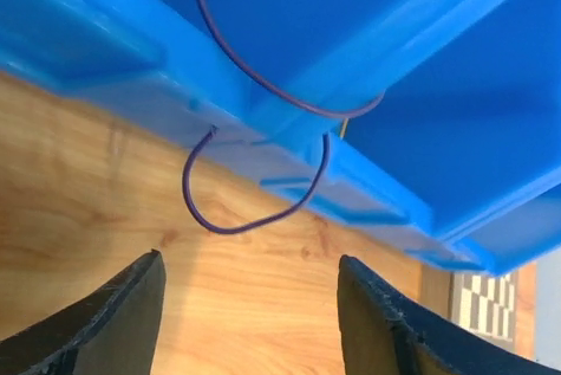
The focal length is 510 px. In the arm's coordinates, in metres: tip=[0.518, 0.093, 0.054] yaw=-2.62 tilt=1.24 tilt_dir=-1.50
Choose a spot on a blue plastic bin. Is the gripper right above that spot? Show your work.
Blue plastic bin: pixel (74, 14)
Spot straight below the gripper: (151, 267)
Error right in the image ≈ -0.071 m
Error up in the image ≈ 0.043 m
Image right, in the arm's axes = (cos(yaw), sin(yaw)) = (cos(-2.62), sin(-2.62)) = (-0.867, -0.498)
Image up, in the arm's axes = (-sin(yaw), cos(yaw)) = (0.498, -0.867)
Move = error right · image right + error up · image up = -0.071 · (-0.867, -0.498) + 0.043 · (0.498, -0.867) = (0.083, -0.002) m
New position = tip + move = (0.518, 0.093) + (0.083, -0.002) = (0.601, 0.091) m
Distance to move = √(0.083² + (-0.002)²) = 0.083 m
Lined up (within 0.02 m)? 0.083 ≥ 0.02, so no
